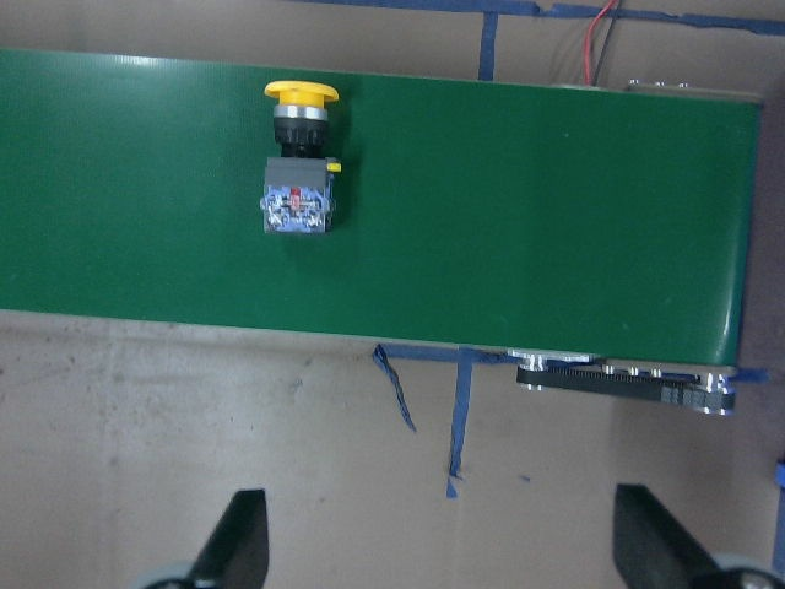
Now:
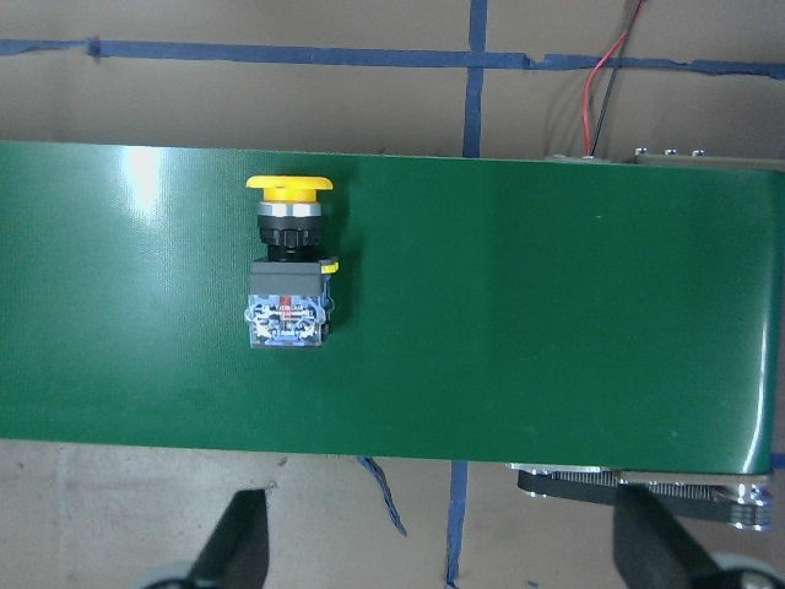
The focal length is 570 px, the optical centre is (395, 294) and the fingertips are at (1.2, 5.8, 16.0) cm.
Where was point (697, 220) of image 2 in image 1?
[680, 141]
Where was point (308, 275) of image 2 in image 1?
[316, 169]
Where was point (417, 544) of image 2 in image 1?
[425, 439]
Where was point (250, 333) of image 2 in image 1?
[264, 219]
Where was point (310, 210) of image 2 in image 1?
[319, 114]
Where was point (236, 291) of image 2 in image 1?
[254, 187]
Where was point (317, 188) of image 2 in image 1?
[325, 93]
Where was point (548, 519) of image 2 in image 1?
[543, 419]
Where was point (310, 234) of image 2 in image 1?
[318, 136]
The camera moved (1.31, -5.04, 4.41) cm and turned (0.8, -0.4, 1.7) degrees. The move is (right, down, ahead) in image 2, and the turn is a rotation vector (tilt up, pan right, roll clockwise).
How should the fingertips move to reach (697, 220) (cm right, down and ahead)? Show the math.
In image 1: (680, 141)
Lens distortion: small
Corrected for the turn = (680, 141) rotated by (-0.8, 0.4, -1.7) degrees = (679, 141)
Shift in y = 141 - 220 = -79 px
Pixels from centre = 141 - 294 = -153 px
Depth = (focal length * move down - pixels from centre * move ahead) / shift = (570 * (-5.04) - (-153) * 4.41) / (-79) = (-2872.8 - (-674.73)) / (-79) = -2198.07 / (-79) = 27.8 cm
Right of the camera = (x - centre x) * depth / focal length = (697 - 395) * 27.8 / 570 = 14.7 cm
Down from the camera = (y - centre y) * depth / focal length = (220 - 294) * 27.8 / 570 = -3.6 cm
Offset = (right, down, depth) - fingertips = (14.7, -3.6, 27.8) - (1.2, 5.8, 16.0) = (13.5, -9.4, 11.8) cm
Between the fingers? no
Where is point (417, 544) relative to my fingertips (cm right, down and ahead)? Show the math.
In image 1: (425, 439)
Lens distortion: small
Corrected for the turn = (425, 439) rotated by (-0.8, 0.4, -1.7) degrees = (434, 447)
Shift in y = 447 - 544 = -97 px
Pixels from centre = 447 - 294 = 153 px
Depth = (focal length * move down - pixels from centre * move ahead) / shift = (570 * (-5.04) - 153 * 4.41) / (-97) = (-2872.8 - 674.73) / (-97) = -3547.53 / (-97) = 36.6 cm
Right of the camera = (x - centre x) * depth / focal length = (417 - 395) * 36.6 / 570 = 1.4 cm
Down from the camera = (y - centre y) * depth / focal length = (544 - 294) * 36.6 / 570 = 16.1 cm
Offset = (right, down, depth) - fingertips = (1.4, 16.1, 36.6) - (1.2, 5.8, 16.0) = (0.2, 10.3, 20.6) cm
Between the fingers? no
